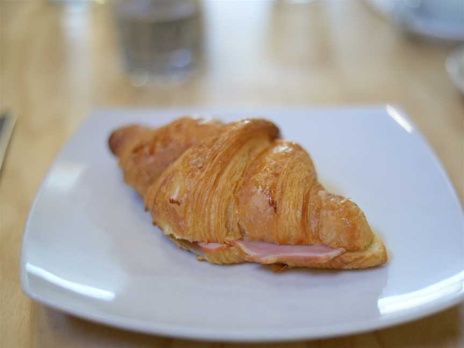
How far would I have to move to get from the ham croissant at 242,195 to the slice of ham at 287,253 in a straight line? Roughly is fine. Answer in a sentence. A string stretched from the ham croissant at 242,195 to the slice of ham at 287,253 would measure 4 cm.
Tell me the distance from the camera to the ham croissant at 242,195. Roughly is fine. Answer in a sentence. In camera coordinates, the ham croissant at 242,195 has a depth of 41 cm.
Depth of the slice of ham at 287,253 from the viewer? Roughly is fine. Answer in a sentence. The distance from the camera to the slice of ham at 287,253 is 40 cm.
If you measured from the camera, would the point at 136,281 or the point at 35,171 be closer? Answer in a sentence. Of the point at 136,281 and the point at 35,171, the camera is closer to the point at 136,281.
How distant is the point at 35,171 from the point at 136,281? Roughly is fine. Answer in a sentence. Taking depth into account, the point at 136,281 and the point at 35,171 are 17 cm apart.
